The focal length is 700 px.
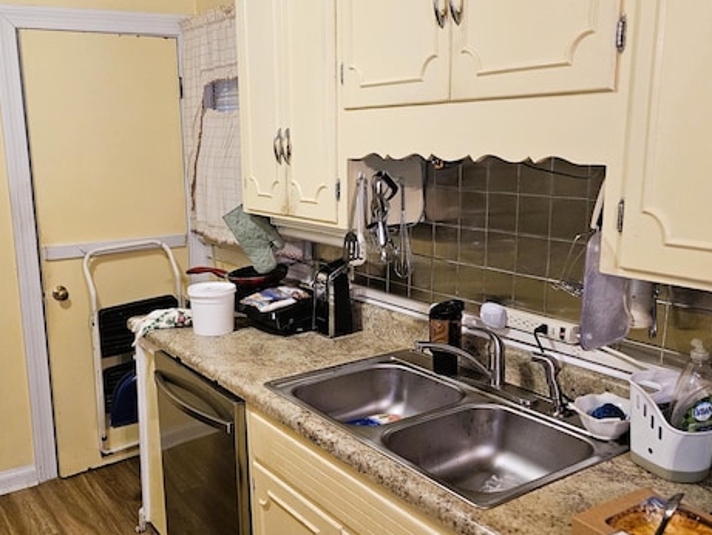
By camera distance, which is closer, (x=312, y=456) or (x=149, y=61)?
(x=312, y=456)

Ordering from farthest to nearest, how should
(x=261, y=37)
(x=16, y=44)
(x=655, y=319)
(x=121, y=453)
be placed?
(x=121, y=453) → (x=16, y=44) → (x=261, y=37) → (x=655, y=319)

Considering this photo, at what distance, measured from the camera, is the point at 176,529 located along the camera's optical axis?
7.83 feet

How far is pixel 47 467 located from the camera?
10.0 ft

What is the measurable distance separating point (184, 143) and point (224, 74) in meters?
0.52

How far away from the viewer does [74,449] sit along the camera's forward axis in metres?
3.12

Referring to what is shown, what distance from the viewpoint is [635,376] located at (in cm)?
150

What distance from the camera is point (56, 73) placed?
2852mm

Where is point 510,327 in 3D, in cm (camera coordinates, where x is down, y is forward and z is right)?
(16, 191, 41)

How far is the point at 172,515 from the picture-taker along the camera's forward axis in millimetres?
2406

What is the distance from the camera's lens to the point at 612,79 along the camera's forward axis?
127 cm

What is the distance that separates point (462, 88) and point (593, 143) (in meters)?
0.34

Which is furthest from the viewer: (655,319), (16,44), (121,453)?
(121,453)

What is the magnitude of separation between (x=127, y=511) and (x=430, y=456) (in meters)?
1.72

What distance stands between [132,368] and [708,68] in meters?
2.68

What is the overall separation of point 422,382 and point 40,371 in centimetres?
188

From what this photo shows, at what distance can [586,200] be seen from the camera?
5.57ft

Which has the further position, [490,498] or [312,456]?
[312,456]

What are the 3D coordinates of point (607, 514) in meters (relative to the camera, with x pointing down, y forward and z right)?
(0.40, 1.15, 0.41)

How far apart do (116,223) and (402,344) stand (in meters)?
1.58

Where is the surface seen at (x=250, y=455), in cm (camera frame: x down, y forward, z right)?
(52, 189, -29)

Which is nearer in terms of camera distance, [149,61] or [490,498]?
[490,498]

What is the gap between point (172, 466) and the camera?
2.32 metres
